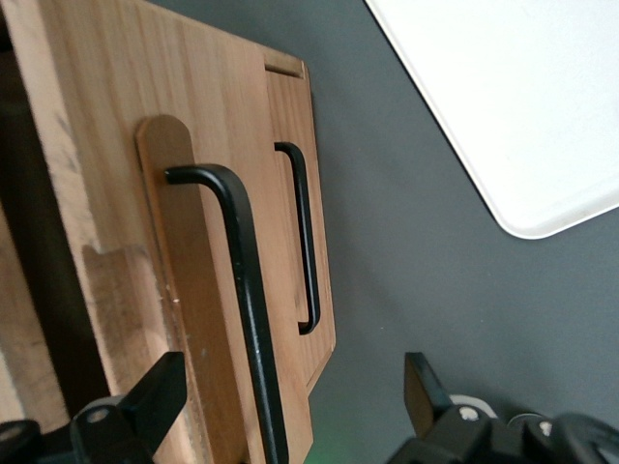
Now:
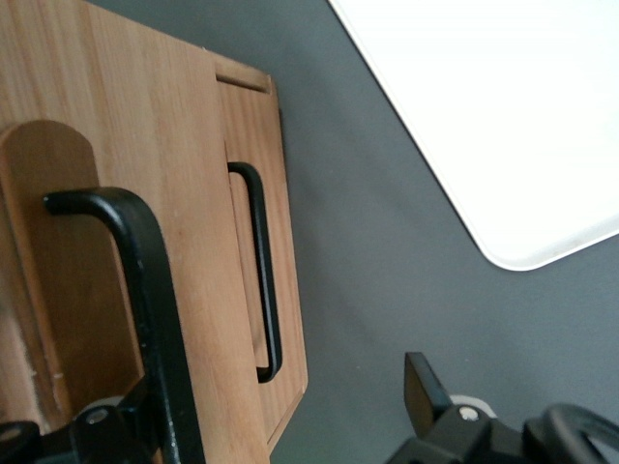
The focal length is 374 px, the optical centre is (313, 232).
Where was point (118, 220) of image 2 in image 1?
[221, 187]
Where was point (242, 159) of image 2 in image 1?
[283, 139]
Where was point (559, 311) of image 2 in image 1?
[567, 276]
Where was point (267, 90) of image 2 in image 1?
[301, 75]
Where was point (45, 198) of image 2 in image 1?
[166, 172]
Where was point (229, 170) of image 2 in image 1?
[275, 149]
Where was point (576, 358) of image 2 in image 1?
[582, 318]
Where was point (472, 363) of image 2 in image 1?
[486, 324]
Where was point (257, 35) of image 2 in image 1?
[291, 24]
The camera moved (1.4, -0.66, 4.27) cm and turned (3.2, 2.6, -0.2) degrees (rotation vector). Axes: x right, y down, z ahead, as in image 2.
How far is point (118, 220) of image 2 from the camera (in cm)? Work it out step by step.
In image 1: (221, 187)
Lens distortion: small
With the camera's turn undone = (221, 187) rotated by (-3.2, -2.6, 0.2) degrees = (203, 207)
Shift in x = 203 - 118 = 85 px
Pixels from centre = 203 - 313 = -110 px
Depth = (focal length * move right - pixels from centre * move ahead) / shift = (374 * 1.4 - (-110) * 4.27) / 85 = (523.6 - (-469.7)) / 85 = 993.3 / 85 = 11.7 cm
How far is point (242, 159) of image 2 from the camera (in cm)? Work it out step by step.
In image 1: (283, 139)
Lens distortion: small
With the camera's turn undone = (283, 139) rotated by (-3.2, -2.6, 0.2) degrees = (267, 160)
Shift in x = 267 - 242 = 25 px
Pixels from centre = 267 - 313 = -46 px
Depth = (focal length * move right - pixels from centre * move ahead) / shift = (374 * 1.4 - (-46) * 4.27) / 25 = (523.6 - (-196.42)) / 25 = 720.02 / 25 = 28.8 cm
